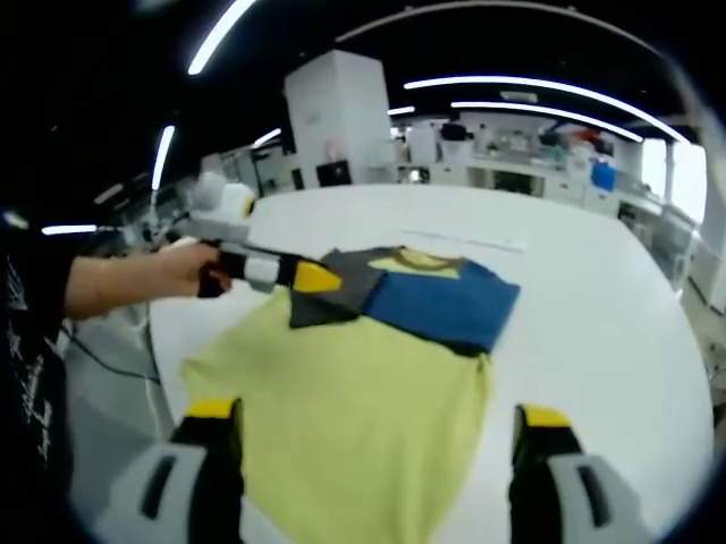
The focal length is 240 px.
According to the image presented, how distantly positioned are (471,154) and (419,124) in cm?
64.4

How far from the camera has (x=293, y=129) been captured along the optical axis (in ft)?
8.722

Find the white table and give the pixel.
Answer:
[613, 317]

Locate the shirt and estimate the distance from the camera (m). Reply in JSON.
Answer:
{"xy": [374, 374], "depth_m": 0.230}

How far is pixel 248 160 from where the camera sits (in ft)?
15.428

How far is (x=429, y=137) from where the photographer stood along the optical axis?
200.3cm

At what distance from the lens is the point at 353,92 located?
7.073ft

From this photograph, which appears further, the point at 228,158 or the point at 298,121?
the point at 228,158

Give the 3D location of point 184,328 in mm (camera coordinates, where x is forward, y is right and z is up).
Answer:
(345, -359, -66)

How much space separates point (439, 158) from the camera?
2178 millimetres

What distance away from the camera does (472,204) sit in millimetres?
695

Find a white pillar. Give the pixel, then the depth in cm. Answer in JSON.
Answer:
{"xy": [340, 113], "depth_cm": 220.3}

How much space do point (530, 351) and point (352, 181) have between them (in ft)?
9.347

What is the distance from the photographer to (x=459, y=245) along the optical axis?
45.1cm

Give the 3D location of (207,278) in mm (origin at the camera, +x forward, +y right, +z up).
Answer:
(221, -187, 17)

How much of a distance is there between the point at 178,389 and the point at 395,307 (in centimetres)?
32.7

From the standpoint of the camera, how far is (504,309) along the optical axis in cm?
26.5

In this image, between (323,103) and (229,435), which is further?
(323,103)

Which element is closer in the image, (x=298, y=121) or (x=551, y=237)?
(x=551, y=237)

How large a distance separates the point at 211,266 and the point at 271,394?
154 mm
